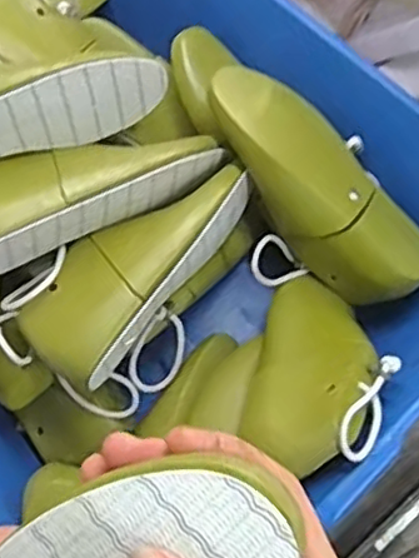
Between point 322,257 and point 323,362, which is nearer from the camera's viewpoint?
point 323,362

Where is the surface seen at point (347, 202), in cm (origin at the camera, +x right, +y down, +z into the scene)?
(11.4, -6.5, 61.1)

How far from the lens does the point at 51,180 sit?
1.884ft

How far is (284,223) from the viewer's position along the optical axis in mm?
629

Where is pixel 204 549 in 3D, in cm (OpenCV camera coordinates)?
(-0.2, 8.6, 23.7)

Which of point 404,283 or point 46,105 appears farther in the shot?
point 404,283

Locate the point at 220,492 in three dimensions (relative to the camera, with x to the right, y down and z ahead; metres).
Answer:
(0.003, 0.068, 0.235)

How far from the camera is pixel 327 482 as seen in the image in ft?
1.788

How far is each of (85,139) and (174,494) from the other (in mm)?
426

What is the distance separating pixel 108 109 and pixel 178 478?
0.418m

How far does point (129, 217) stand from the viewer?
623 millimetres

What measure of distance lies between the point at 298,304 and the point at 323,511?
0.183m

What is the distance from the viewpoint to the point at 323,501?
535mm

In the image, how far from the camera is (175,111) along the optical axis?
69.5cm

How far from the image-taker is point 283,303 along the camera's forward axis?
65.9 centimetres

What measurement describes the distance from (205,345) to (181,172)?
0.543 ft

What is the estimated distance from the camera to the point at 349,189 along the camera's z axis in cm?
61.7

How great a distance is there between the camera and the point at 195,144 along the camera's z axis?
0.614 m

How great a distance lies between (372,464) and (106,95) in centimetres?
34.9

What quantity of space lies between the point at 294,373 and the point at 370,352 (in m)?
0.061
